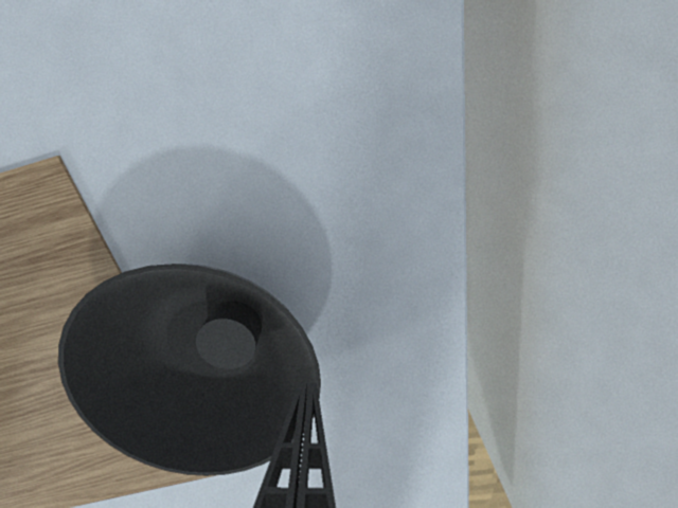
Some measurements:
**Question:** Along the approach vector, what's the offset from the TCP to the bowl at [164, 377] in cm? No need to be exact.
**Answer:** 12

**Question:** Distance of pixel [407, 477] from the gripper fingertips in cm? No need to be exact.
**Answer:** 25

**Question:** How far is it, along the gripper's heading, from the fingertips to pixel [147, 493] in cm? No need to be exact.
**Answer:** 13

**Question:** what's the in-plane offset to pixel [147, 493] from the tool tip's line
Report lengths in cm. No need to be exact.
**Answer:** left by 15 and down by 22

